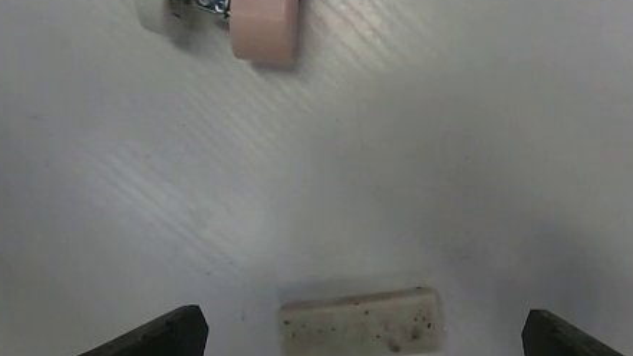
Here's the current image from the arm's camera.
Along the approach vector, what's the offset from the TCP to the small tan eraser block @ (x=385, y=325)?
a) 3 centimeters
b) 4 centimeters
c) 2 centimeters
c
